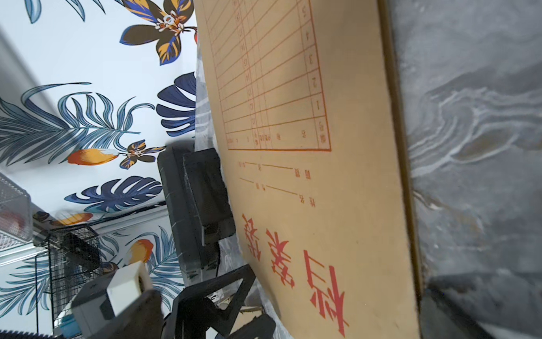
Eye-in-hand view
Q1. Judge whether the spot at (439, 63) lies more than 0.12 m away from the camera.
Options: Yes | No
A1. No

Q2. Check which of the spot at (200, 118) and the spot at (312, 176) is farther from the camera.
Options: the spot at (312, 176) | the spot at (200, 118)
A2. the spot at (200, 118)

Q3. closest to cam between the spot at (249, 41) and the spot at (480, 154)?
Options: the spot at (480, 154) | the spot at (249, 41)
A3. the spot at (480, 154)

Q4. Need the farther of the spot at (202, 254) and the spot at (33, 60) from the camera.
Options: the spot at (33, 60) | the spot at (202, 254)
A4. the spot at (202, 254)

